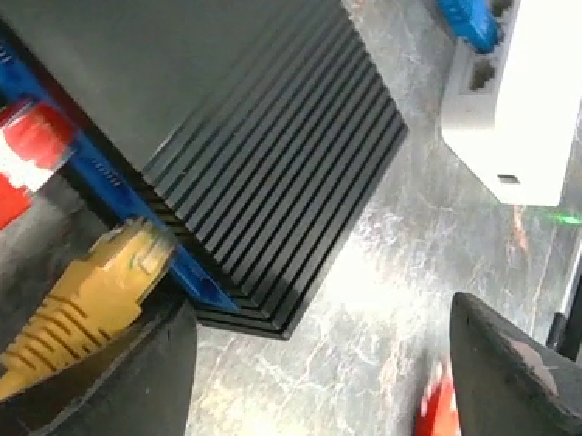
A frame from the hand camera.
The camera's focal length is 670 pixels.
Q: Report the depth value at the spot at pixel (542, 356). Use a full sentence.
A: Along the camera's viewing axis, the spot at pixel (542, 356) is 0.103 m out.
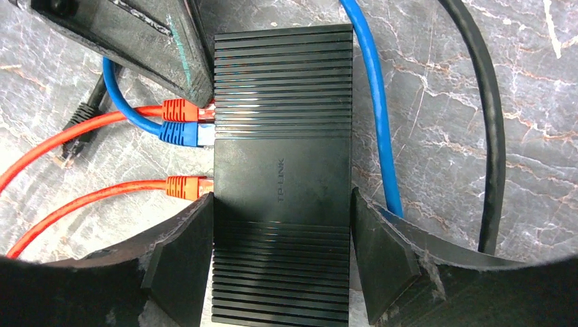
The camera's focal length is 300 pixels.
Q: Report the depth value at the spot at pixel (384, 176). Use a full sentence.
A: Along the camera's viewing axis, the spot at pixel (384, 176) is 0.142 m out.
